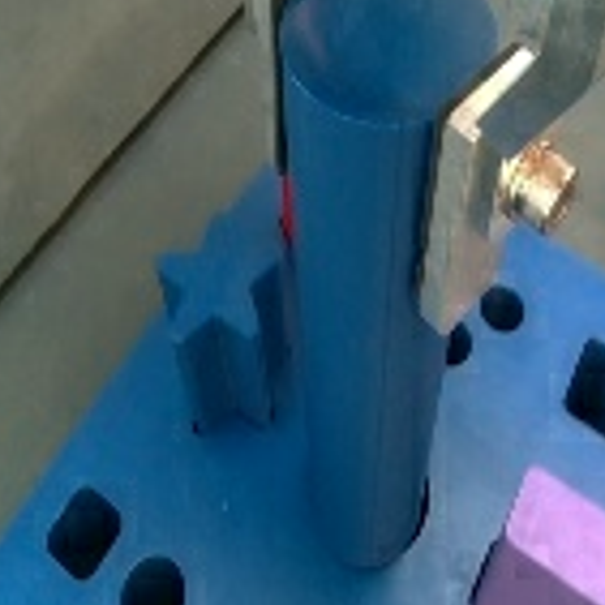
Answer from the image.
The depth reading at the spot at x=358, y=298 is 153 mm.
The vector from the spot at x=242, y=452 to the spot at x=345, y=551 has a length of 50 mm.
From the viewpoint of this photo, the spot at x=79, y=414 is 323 mm away.
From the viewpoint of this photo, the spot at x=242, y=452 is 256 mm away.
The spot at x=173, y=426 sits 263 mm from the camera.
